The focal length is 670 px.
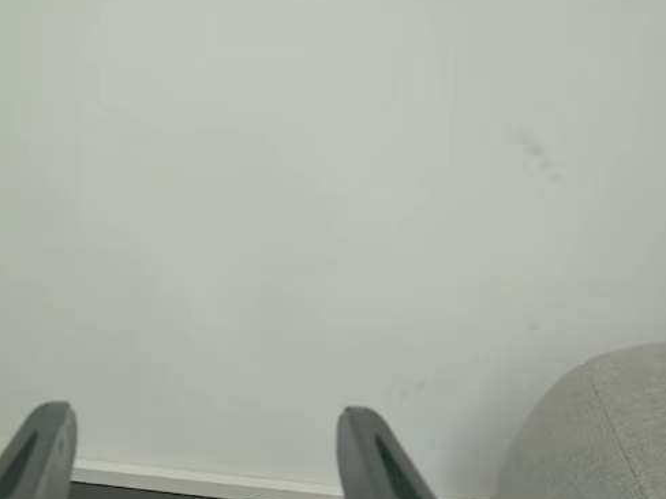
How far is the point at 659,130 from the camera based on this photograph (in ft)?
1.854

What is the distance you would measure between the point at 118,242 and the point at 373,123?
254mm

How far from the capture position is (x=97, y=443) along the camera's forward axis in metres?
0.707

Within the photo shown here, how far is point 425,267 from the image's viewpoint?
613mm

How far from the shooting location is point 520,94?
563mm

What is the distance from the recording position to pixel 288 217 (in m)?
0.606

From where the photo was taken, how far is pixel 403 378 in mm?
651

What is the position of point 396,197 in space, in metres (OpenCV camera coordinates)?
(0.050, -0.043, 0.594)

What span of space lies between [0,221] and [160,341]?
0.642 feet

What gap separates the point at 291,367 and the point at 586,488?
332 mm

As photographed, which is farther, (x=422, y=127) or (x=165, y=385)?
(x=165, y=385)

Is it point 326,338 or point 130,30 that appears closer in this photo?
point 130,30

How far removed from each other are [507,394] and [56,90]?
49.4cm

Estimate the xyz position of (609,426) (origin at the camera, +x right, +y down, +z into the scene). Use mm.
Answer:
(161, 104, 408)

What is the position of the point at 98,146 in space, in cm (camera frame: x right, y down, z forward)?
(-20.9, -9.4, 59.5)

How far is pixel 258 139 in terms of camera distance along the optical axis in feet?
1.922

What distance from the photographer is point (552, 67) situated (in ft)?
1.823

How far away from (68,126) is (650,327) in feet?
1.758

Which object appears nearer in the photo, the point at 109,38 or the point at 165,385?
the point at 109,38

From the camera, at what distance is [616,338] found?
0.622 m

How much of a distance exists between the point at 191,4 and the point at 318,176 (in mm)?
168
